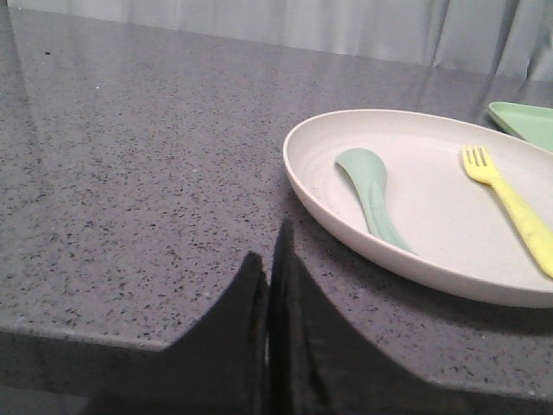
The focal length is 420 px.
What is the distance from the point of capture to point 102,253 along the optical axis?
0.216m

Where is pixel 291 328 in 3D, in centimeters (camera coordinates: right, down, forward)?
(0.3, 2.8, 8.5)

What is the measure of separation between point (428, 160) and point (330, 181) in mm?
101

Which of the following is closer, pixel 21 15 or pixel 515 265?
pixel 515 265

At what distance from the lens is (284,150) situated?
0.274 meters

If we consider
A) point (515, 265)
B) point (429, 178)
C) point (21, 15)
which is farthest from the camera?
point (21, 15)

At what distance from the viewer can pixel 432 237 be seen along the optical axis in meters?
0.259

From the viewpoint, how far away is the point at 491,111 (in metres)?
0.484

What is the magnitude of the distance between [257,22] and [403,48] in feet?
0.832

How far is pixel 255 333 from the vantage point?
0.083 m

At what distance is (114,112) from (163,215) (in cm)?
17.0

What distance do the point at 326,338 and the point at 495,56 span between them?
30.66 inches

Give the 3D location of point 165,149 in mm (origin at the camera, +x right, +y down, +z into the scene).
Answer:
(-86, -30, 327)

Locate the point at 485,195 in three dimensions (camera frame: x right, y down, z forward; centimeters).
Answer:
(15.1, 0.5, 31.1)

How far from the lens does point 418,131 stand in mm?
371

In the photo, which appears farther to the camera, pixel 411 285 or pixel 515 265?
pixel 515 265

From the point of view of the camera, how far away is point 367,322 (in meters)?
0.197

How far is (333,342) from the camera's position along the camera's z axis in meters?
0.075

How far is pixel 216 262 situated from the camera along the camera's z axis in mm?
221

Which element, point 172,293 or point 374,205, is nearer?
point 172,293

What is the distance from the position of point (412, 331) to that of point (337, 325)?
0.426 ft

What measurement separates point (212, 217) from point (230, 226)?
0.047 ft

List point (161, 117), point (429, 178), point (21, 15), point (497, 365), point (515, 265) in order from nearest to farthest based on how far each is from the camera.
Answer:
point (497, 365) < point (515, 265) < point (429, 178) < point (161, 117) < point (21, 15)
